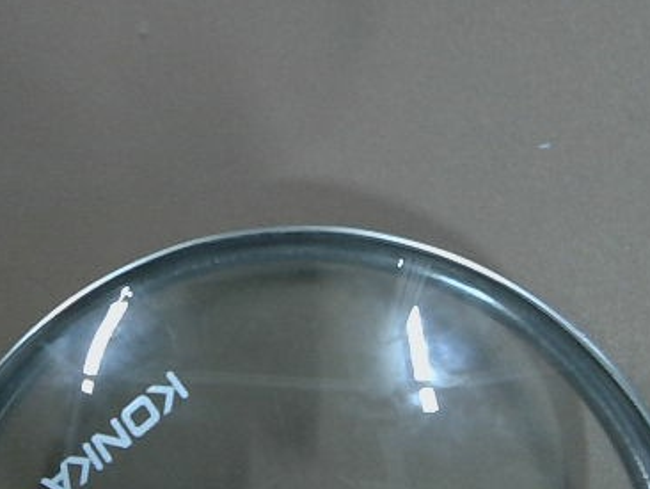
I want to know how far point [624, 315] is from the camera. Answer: approx. 20.6cm
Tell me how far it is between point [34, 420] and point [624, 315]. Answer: approx. 14.3cm
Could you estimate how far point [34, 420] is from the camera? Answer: approx. 19.3cm
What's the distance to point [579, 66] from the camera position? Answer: approx. 19.3cm
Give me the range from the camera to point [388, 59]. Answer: approx. 18.9cm
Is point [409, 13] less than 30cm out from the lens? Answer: yes
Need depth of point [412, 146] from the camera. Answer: approx. 19.3cm
